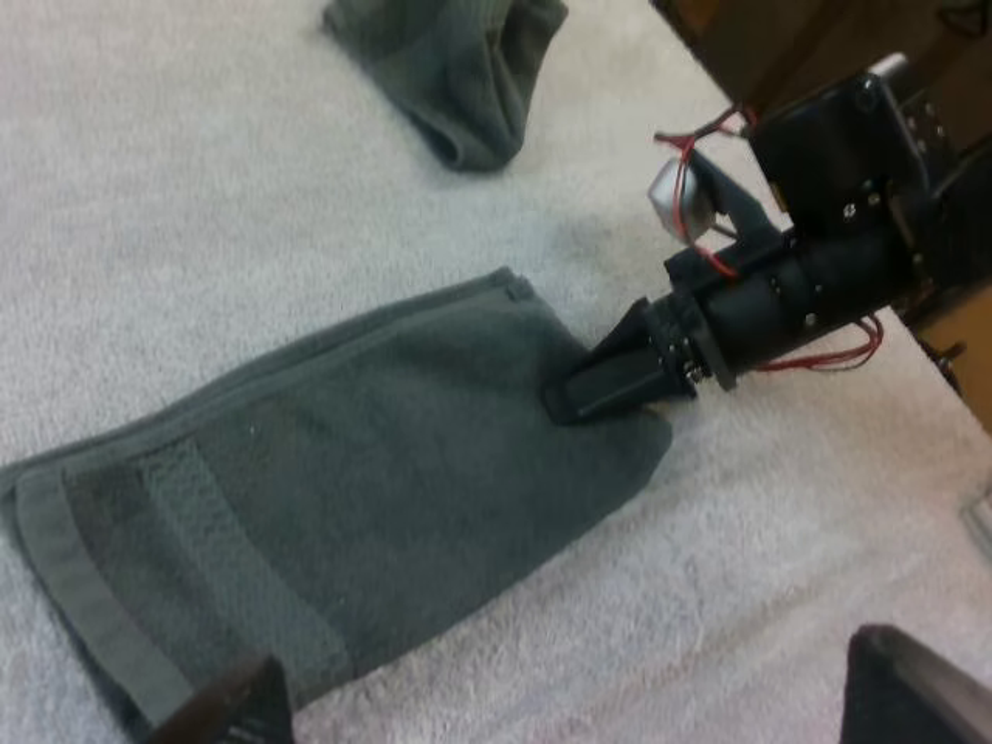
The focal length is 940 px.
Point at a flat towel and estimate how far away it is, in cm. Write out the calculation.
Pixel: (358, 482)
Edge pixels: (66, 625), (546, 417)
Span in pixels = sqrt((546 - 66)^2 + (625 - 417)^2) = 523 px
Real span ≈ 20.9 cm
Depth = focal length * real span / span in pixels = 940 * 20.9 / 523 = 37.6 cm
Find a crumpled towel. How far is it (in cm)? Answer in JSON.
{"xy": [451, 70], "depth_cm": 50.5}
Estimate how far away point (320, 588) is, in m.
0.343
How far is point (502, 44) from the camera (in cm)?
51.5
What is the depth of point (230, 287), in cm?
39.6
